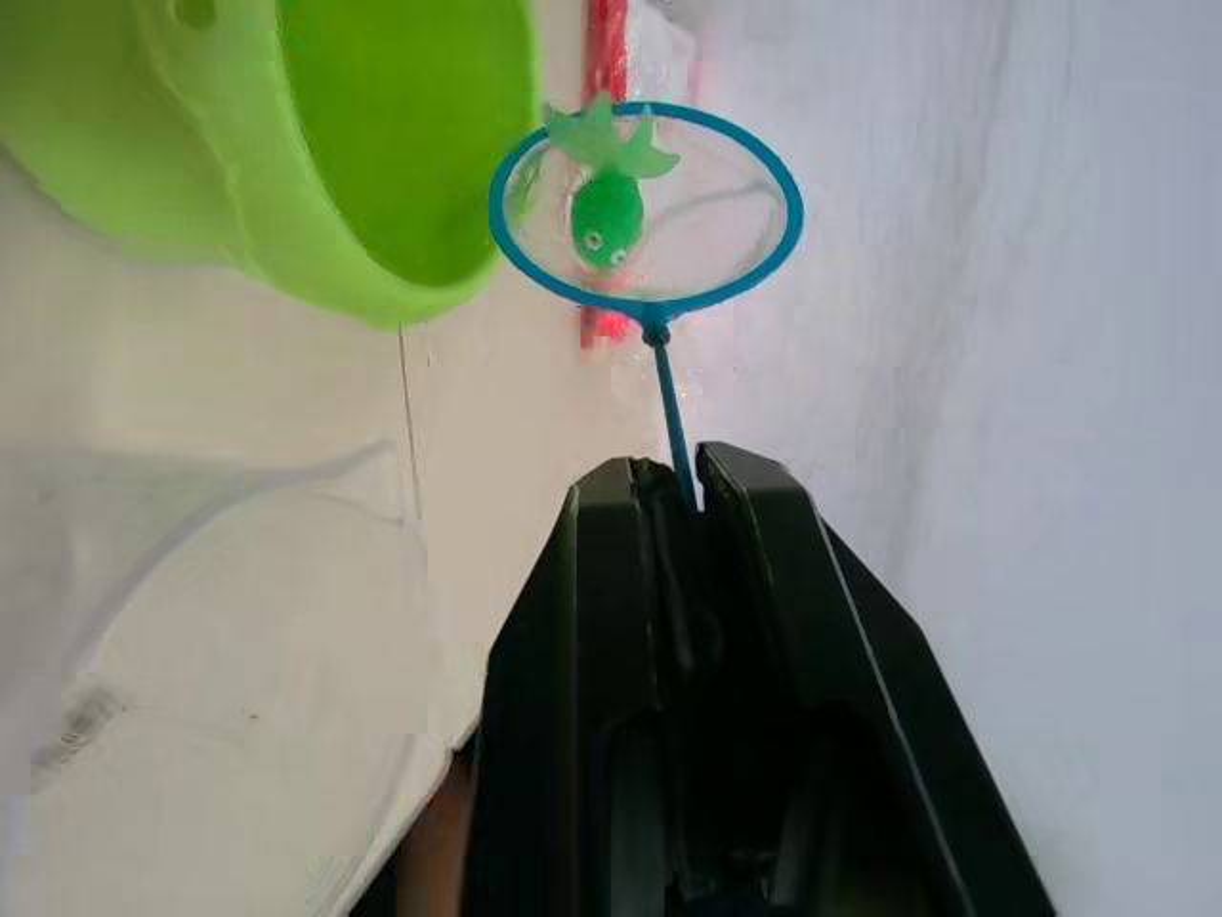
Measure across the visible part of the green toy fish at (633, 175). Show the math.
Actual span ≈ 2.4 cm
Edges: (576, 189), (673, 166)
Span in the image = √((673 - 576)² + (189 - 166)²) = 100 px
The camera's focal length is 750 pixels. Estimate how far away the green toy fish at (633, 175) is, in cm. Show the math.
Distance from the camera = focal length × actual span / span in the image = 750 × 2.4 / 100 = 18.0 cm
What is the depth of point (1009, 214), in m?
0.60
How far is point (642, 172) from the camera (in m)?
0.17
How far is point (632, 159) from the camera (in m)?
0.17
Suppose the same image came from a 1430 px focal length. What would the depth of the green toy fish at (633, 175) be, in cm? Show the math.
Distance from the camera = focal length × actual span / span in the image = 1430 × 2.4 / 100 = 34.3 cm
